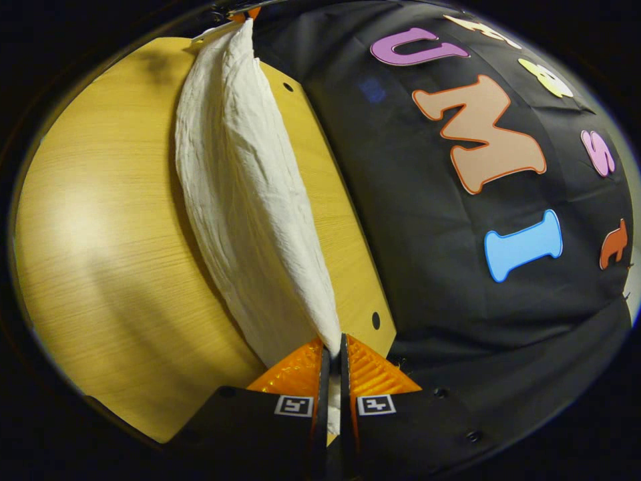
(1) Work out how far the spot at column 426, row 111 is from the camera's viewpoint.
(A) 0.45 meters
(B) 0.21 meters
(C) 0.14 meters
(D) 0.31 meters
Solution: A
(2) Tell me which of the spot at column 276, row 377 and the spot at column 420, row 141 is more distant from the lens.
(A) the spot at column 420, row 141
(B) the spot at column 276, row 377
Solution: A
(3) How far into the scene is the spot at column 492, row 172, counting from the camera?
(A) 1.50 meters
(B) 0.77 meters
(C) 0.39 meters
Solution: C
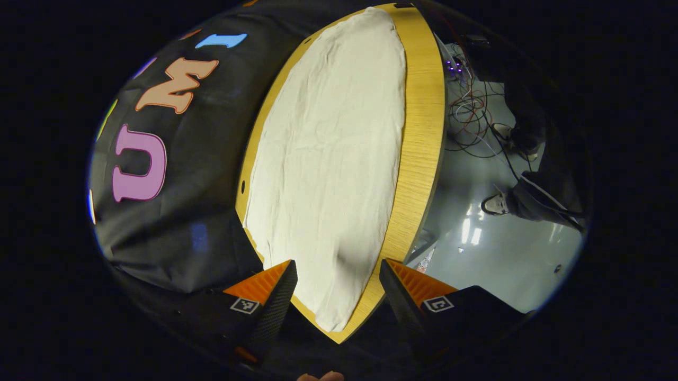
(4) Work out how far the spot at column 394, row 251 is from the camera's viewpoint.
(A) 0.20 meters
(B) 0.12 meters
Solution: B
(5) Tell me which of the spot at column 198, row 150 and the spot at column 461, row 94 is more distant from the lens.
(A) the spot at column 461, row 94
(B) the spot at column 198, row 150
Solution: A
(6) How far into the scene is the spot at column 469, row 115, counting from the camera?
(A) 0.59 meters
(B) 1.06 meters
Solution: A
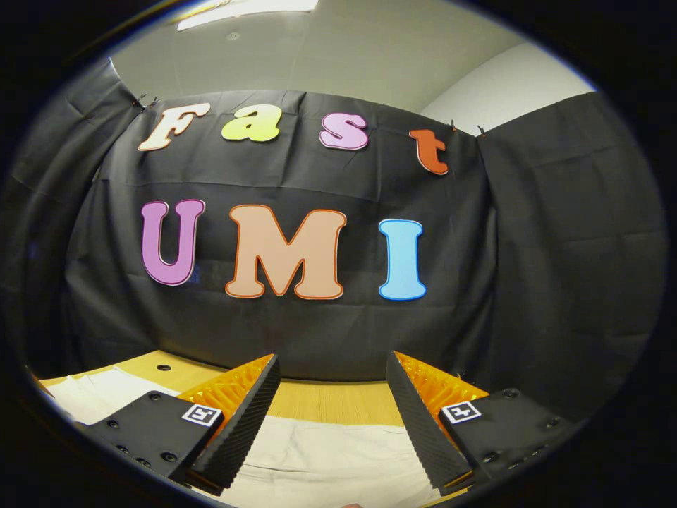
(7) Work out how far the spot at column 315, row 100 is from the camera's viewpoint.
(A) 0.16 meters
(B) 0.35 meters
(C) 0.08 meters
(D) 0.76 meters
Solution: D
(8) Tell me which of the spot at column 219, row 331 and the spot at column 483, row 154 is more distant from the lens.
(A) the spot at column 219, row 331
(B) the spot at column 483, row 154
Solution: B
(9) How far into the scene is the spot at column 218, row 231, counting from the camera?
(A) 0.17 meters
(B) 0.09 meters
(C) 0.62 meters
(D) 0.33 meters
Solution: C
